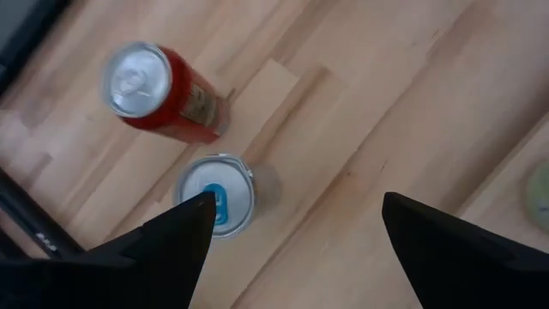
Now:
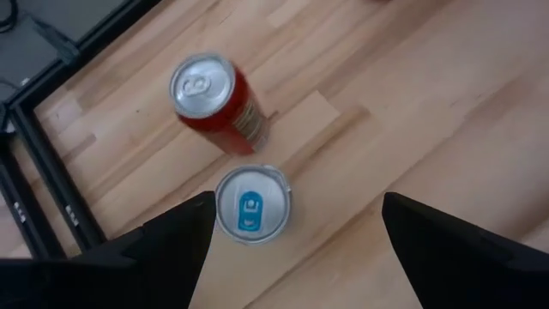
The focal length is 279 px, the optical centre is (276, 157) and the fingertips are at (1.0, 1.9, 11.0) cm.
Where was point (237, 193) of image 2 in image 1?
[197, 189]
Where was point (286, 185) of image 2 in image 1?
[246, 170]
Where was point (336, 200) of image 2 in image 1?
[311, 168]
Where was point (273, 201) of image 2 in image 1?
[236, 189]
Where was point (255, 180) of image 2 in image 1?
[214, 171]
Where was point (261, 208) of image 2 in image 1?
[225, 199]
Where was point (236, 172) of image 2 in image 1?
[192, 167]
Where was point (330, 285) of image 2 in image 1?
[321, 254]
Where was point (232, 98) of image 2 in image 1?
[173, 87]
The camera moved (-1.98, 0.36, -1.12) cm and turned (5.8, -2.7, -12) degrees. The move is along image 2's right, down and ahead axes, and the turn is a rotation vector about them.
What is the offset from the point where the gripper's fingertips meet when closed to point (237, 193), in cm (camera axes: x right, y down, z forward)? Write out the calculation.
In image 1: (197, 189)
Lens distortion: small
Without the rotation = (197, 189) rotated by (-5.8, 2.7, 12) degrees = (202, 201)
Disparity in x = 202 - 237 = -35 px
Pixels from centre = 202 - 276 = -74 px
Depth = (focal length * move right - pixels from centre * move ahead) / disparity = (279 * (-1.98) - (-74) * (-1.12)) / (-35) = (-552.42 - 82.88) / (-35) = -635.3 / (-35) = 18.2 cm
Right of the camera = (x - centre x) * depth / focal length = (237 - 276) * 18.2 / 279 = -2.5 cm
Down from the camera = (y - centre y) * depth / focal length = (193 - 157) * 18.2 / 279 = 2.3 cm
From the fingertips = (right, down, depth) - fingertips = (-2.5, 2.3, 18.2) - (1.0, 1.9, 11.0) = (-3.5, 0.4, 7.2) cm
Between the fingers? no
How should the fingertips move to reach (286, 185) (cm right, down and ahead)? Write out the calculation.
In image 1: (246, 170)
Lens distortion: small
Without the rotation = (246, 170) rotated by (-5.8, 2.7, 12) degrees = (254, 193)
Disparity in x = 254 - 286 = -32 px
Pixels from centre = 254 - 276 = -22 px
Depth = (focal length * move right - pixels from centre * move ahead) / disparity = (279 * (-1.98) - (-22) * (-1.12)) / (-32) = (-552.42 - 24.64) / (-32) = -577.06 / (-32) = 18.0 cm
Right of the camera = (x - centre x) * depth / focal length = (286 - 276) * 18.0 / 279 = 0.6 cm
Down from the camera = (y - centre y) * depth / focal length = (185 - 157) * 18.0 / 279 = 1.8 cm
From the fingertips = (right, down, depth) - fingertips = (0.6, 1.8, 18.0) - (1.0, 1.9, 11.0) = (-0.4, -0.1, 7.0) cm
Between the fingers? no
